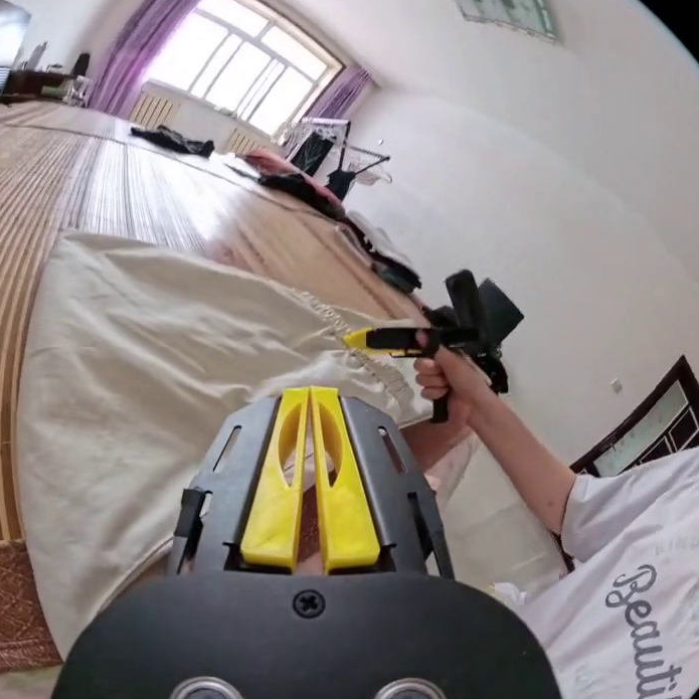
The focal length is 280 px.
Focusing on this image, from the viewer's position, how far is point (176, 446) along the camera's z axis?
0.742 feet

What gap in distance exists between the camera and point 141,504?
0.17 metres

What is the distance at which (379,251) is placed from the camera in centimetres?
166.7

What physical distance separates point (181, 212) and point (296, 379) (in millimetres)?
663

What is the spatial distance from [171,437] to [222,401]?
0.08 meters

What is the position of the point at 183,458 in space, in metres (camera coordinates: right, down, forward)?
(-0.157, 0.101, 0.223)

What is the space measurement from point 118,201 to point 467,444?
1.23 m

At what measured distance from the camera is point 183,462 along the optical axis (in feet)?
0.72

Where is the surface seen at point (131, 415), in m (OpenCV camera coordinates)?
(-0.212, 0.059, 0.215)

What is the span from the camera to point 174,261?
1.344ft

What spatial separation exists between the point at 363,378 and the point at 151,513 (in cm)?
40.2

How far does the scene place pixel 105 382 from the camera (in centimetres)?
21.5

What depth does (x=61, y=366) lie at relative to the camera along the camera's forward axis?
0.613 feet

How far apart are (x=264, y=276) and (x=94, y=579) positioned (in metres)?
0.71

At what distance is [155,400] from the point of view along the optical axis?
242 mm

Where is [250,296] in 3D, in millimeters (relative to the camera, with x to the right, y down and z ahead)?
(-178, -102, 495)

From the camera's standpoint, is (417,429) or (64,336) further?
(417,429)

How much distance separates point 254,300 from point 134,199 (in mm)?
516

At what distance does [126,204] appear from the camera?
0.52m
